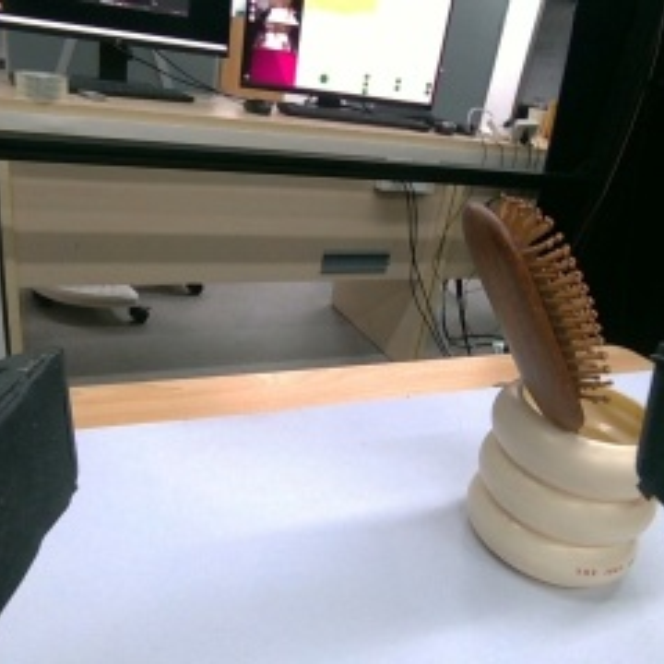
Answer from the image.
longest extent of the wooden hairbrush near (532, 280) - 110 mm
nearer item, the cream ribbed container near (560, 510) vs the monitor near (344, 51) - The cream ribbed container
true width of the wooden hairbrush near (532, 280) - 43 mm
